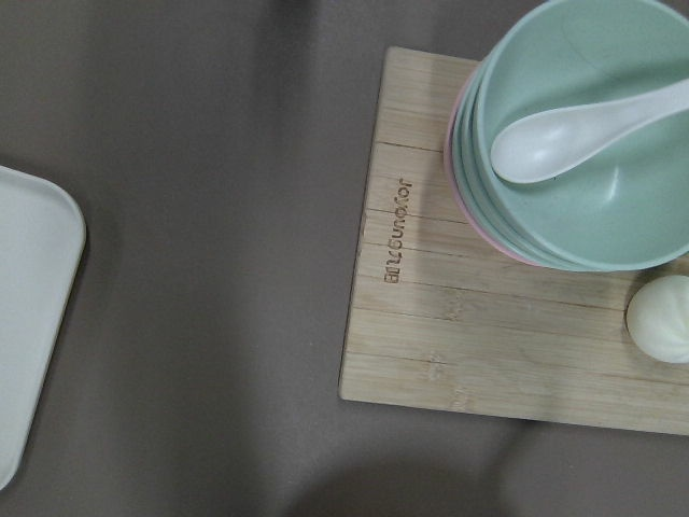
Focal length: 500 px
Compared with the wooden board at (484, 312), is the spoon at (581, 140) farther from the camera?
nope

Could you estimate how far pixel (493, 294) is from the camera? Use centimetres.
34.6 centimetres

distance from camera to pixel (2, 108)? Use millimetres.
325 millimetres

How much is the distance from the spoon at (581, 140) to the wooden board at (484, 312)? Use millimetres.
138 millimetres

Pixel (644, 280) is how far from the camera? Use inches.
14.0 inches

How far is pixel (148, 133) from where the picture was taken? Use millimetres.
332 millimetres

